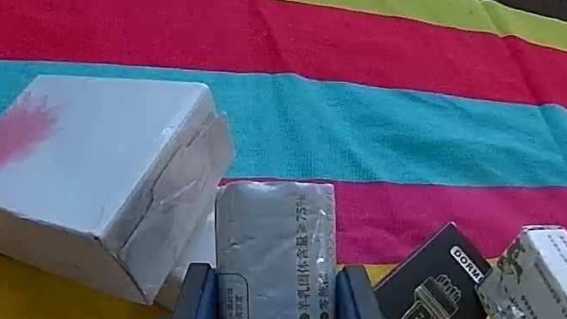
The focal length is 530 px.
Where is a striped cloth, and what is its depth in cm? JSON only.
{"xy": [432, 2], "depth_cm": 36.6}
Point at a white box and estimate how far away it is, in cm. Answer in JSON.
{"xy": [94, 180], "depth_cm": 14.7}
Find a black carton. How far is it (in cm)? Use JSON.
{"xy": [432, 292], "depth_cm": 18.0}
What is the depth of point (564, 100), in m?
0.339
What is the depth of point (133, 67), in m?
0.261
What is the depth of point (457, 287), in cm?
18.4
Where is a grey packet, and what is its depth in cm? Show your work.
Position in the image: (274, 230)
Opposite edges: (219, 281), (333, 279)
Span in pixels = √((333 − 219)² + (281 − 279)²) = 114 px
True span ≈ 2.5 cm
Depth = focal length × true span / span in pixels = 530 × 2.5 / 114 = 11.6 cm
